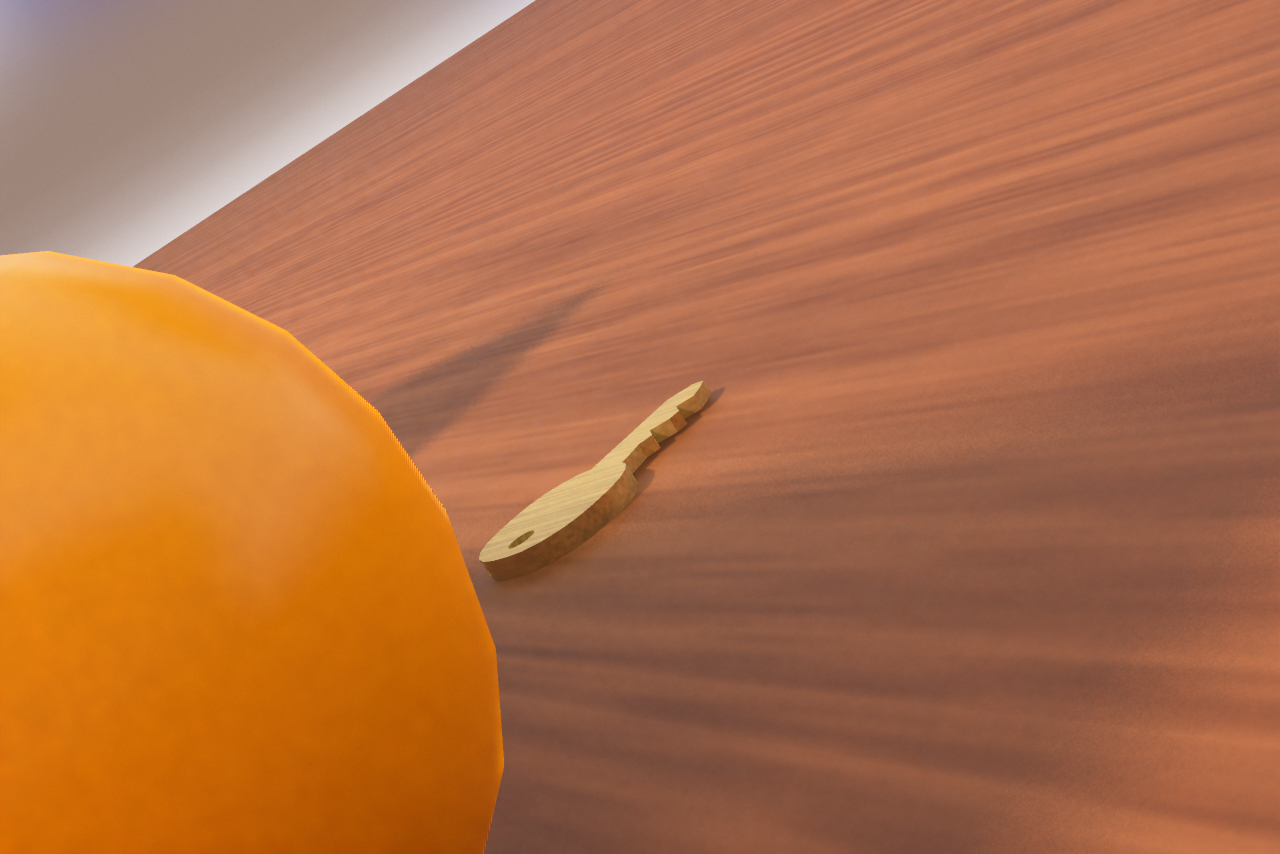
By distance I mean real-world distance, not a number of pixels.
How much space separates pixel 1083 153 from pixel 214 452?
18.5 centimetres

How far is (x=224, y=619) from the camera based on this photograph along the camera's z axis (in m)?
0.13

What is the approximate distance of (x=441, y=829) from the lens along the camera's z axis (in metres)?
0.14

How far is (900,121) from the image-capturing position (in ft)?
1.32

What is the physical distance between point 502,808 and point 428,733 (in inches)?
2.13

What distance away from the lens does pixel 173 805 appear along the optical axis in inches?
4.89

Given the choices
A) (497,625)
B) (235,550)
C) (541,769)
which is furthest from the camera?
(497,625)

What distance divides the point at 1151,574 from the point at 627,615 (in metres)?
0.08

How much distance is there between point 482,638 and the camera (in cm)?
15.4

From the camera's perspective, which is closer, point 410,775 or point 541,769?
point 410,775

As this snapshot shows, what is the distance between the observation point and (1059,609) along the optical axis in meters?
0.16

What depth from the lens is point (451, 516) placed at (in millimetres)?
320

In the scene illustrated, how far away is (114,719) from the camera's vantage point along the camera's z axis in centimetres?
12.3

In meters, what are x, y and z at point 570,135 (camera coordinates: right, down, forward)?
(-0.028, -0.118, 0.838)

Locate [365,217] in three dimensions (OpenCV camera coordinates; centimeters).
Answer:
(-15.4, -11.7, 115.9)

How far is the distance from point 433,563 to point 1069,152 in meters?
0.17

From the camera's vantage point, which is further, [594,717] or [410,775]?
[594,717]

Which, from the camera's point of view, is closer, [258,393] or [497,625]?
[258,393]

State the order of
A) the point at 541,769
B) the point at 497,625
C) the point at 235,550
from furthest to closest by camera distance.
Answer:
the point at 497,625, the point at 541,769, the point at 235,550

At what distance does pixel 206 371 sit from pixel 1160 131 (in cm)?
17.2

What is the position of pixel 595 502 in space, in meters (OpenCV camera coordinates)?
(-0.006, 0.010, 0.261)

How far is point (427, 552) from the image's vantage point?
0.483 ft

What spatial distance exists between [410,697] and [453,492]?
0.20 metres
